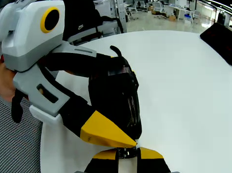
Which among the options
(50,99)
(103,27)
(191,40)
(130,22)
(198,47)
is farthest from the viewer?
(130,22)

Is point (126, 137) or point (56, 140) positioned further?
point (56, 140)

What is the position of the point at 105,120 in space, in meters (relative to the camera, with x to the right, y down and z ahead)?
(-0.009, 0.027, 0.081)

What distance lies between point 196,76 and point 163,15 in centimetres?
453.8

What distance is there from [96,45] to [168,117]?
1.069ft

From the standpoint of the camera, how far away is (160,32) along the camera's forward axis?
0.367 metres

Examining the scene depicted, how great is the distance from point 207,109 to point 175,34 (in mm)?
368

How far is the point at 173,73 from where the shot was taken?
0.193 meters

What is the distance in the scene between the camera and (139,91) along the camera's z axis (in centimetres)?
17.8

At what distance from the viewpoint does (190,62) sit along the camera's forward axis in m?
0.212

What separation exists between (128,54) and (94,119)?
0.223 meters

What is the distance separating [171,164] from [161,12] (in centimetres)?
479.6

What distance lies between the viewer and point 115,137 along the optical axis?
0.245ft

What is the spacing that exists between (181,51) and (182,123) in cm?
22.5

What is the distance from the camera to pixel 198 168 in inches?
2.75

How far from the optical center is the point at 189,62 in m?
0.213

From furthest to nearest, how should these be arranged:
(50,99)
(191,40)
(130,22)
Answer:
1. (130,22)
2. (191,40)
3. (50,99)

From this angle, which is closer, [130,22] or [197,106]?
[197,106]

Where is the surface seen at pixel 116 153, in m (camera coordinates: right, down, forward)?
(-0.002, 0.064, 0.084)

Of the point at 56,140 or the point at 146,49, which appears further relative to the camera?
the point at 146,49

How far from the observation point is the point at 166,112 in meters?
0.140

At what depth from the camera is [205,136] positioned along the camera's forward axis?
97mm

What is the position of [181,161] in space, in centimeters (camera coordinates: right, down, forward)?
(8.2, 9.6, 8.7)
